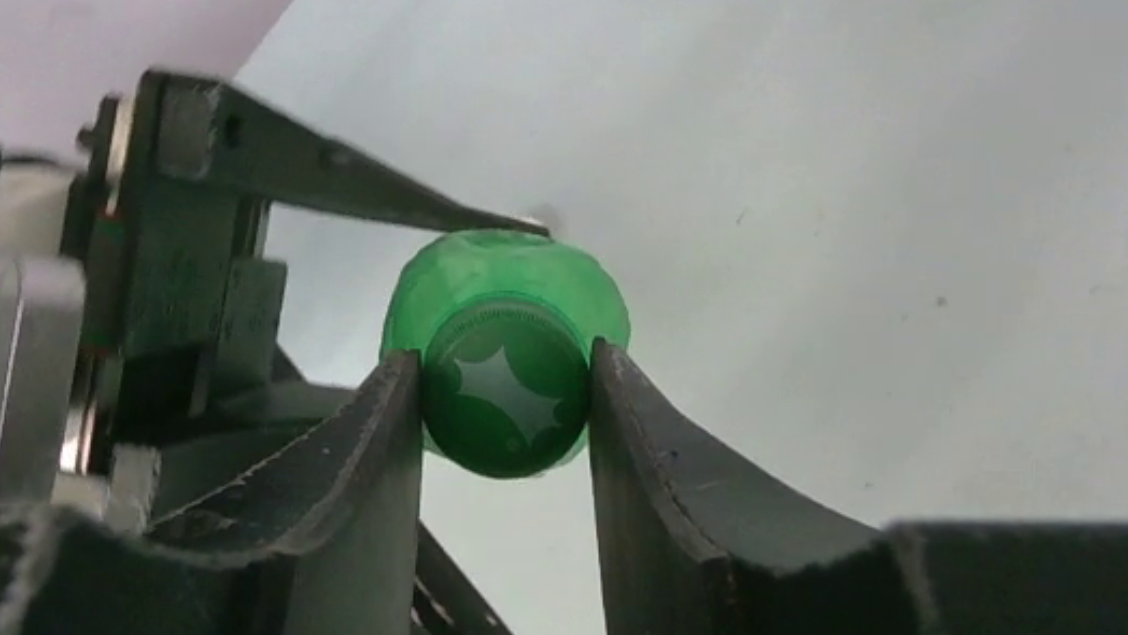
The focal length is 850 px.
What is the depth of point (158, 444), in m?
0.179
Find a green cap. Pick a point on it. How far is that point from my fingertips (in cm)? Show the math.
Where the fingertips would meet: pixel (506, 362), depth ~ 14.9 cm
Green cap: pixel (506, 369), depth ~ 14.2 cm
Forward = object depth - fingertip depth = 14.2 - 14.9 = -0.7 cm
Right of the fingertips ~ 0.0 cm
Down from the fingertips ~ 0.0 cm
Distance = sqrt(forward**2 + right**2 + down**2) = sqrt((-0.7)**2 + 0.0**2 + 0.0**2) = 0.7 cm
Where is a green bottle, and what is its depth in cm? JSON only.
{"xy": [506, 311], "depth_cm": 14.6}
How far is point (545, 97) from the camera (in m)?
0.537
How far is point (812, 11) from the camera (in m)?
0.456
